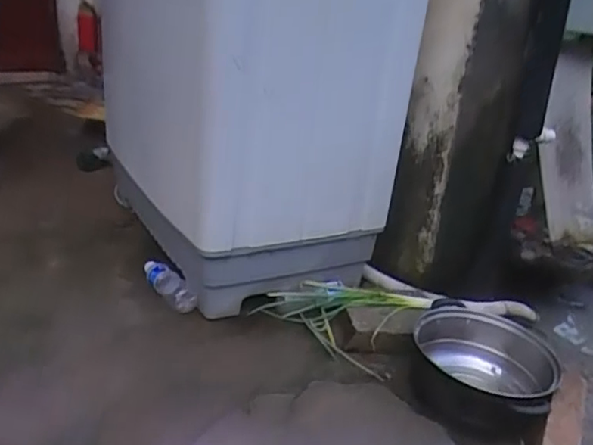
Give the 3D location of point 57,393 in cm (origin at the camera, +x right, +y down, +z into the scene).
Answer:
(-54.9, 39.1, 136.4)

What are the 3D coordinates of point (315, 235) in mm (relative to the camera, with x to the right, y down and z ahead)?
(45, 32, 1450)

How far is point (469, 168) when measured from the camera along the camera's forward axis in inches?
58.55

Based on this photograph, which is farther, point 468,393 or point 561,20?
point 561,20

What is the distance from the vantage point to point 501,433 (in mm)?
1172

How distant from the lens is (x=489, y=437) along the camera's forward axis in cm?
116.4

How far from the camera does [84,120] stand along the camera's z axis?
255.2cm

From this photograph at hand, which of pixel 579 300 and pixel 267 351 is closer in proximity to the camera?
pixel 267 351

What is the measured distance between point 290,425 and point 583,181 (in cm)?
134.5

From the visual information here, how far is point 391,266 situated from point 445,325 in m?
0.309

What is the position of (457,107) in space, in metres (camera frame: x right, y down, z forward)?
(0.387, -0.276, 1.432)

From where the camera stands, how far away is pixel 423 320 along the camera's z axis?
134.6 centimetres

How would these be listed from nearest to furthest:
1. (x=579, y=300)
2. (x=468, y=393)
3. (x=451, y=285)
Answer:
(x=468, y=393), (x=451, y=285), (x=579, y=300)

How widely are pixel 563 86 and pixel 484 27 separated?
0.641 metres

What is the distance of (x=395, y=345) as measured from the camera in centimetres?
135.6

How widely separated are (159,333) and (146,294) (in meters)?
0.160

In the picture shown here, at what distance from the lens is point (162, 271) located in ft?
4.973

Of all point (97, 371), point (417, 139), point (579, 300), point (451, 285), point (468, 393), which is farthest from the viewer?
point (579, 300)

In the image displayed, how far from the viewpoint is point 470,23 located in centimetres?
135.0

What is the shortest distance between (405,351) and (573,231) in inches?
28.61

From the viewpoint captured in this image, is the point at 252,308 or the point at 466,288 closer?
the point at 252,308

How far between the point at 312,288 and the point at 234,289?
19.9 centimetres

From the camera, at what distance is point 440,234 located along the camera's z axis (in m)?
1.575
